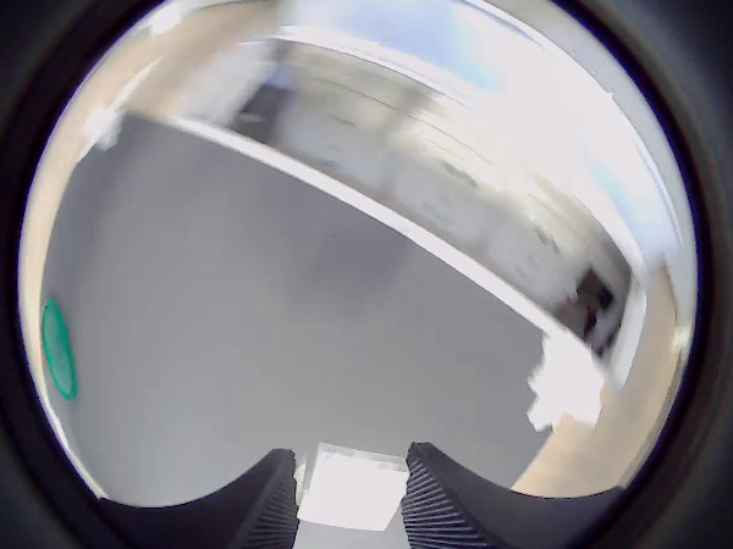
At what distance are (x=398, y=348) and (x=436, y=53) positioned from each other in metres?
0.158

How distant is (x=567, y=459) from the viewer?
0.493 feet

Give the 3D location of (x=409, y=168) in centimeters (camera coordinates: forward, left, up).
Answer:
(25.5, -3.3, 8.1)

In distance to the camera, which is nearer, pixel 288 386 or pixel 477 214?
pixel 288 386

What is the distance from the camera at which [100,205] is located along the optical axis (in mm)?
136

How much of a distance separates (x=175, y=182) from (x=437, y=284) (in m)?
0.137

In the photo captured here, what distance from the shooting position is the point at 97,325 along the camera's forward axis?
0.131 metres

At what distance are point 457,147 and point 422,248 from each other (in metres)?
0.136

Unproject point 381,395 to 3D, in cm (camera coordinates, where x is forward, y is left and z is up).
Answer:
(14.4, -0.7, -5.3)

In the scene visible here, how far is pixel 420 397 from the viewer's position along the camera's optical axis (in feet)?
0.476

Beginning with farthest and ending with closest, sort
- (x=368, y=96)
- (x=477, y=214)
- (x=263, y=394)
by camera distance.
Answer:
(x=477, y=214) → (x=368, y=96) → (x=263, y=394)

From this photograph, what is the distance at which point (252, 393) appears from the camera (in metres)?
0.139

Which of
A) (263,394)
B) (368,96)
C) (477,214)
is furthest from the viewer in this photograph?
(477,214)

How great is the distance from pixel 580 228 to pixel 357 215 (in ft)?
0.712

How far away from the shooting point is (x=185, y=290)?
0.139 meters

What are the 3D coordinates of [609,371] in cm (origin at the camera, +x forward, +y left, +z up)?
(15.8, -16.9, -6.6)

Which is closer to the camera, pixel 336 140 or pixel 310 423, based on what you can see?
pixel 310 423

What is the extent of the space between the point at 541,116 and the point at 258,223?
16.3cm

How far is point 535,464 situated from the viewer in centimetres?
14.8

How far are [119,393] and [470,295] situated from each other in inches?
8.01

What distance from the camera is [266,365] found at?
0.140 m

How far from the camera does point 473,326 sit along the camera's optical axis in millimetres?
148

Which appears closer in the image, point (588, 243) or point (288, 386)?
point (288, 386)
